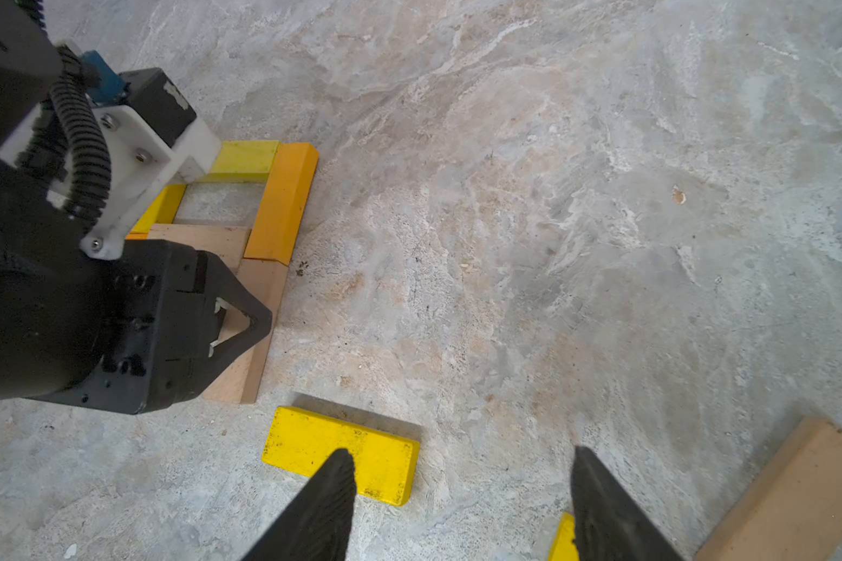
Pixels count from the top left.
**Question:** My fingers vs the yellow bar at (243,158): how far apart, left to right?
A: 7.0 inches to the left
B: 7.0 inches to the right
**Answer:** A

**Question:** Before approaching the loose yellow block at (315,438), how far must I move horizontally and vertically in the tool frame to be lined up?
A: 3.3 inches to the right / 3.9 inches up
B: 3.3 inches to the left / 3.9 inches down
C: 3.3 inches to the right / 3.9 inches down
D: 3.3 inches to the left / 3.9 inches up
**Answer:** B

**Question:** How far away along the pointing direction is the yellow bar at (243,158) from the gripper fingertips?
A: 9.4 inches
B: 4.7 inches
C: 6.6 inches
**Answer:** A

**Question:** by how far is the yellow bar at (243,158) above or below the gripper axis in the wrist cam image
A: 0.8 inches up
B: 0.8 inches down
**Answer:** A

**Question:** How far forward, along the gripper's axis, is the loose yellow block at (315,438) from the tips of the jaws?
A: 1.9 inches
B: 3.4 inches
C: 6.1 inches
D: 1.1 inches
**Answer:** B

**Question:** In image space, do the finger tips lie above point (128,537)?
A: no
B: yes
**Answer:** B

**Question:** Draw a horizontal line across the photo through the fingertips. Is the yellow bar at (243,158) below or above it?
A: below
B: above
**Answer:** B

